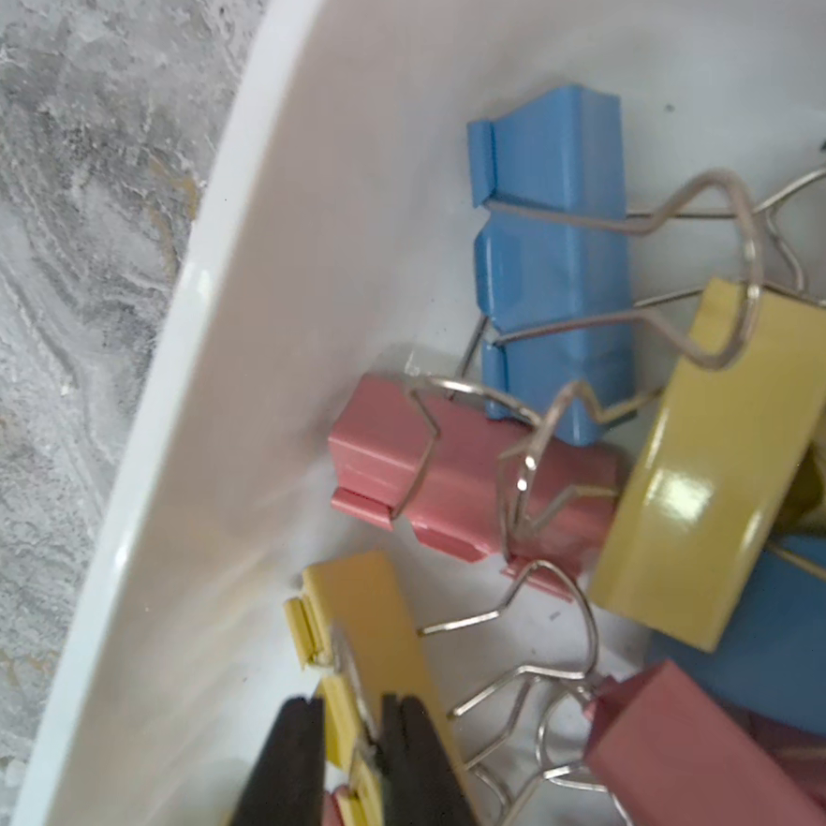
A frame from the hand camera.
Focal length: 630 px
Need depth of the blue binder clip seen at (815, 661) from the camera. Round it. 0.09 m
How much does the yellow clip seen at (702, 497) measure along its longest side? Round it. 0.05 m
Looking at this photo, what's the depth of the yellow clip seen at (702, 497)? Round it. 0.09 m
